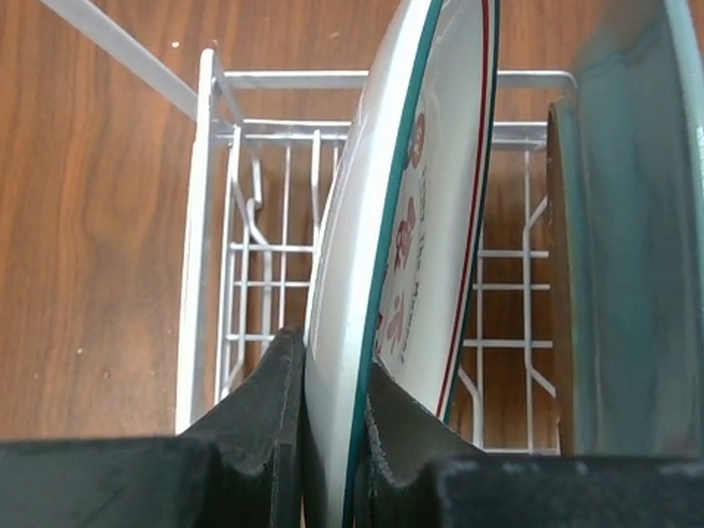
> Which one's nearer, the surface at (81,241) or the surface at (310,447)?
the surface at (310,447)
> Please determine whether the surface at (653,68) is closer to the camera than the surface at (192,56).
yes
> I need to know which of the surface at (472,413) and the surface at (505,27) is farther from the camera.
the surface at (505,27)
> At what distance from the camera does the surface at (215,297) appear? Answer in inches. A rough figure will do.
14 inches
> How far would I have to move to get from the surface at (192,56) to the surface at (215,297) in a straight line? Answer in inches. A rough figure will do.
6 inches
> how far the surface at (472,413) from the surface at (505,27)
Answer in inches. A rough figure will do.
10 inches
